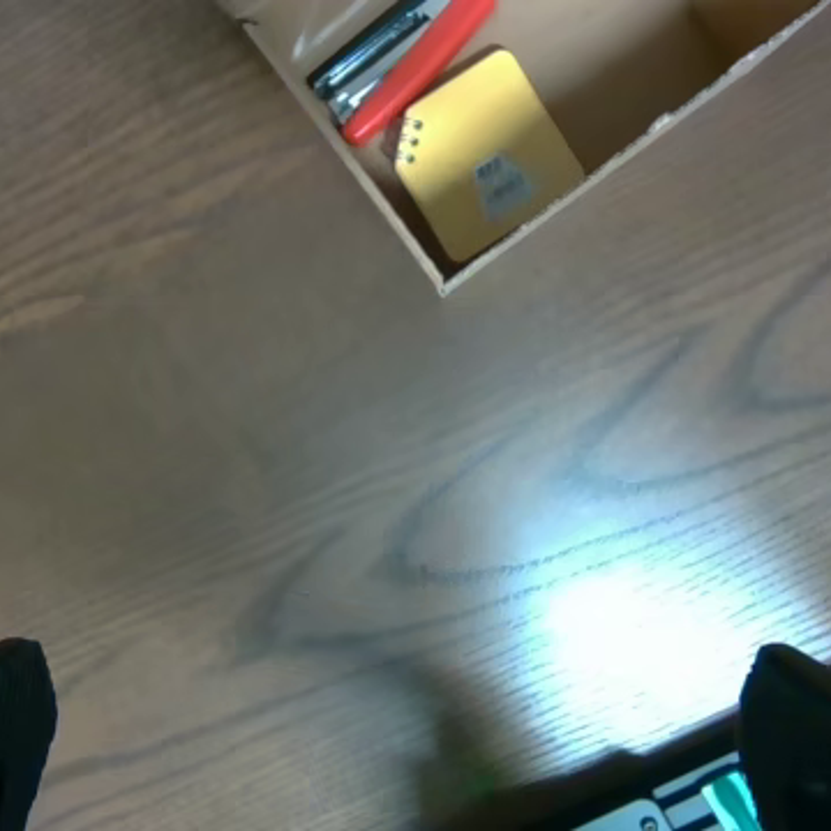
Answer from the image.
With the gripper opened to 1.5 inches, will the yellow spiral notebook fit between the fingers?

No

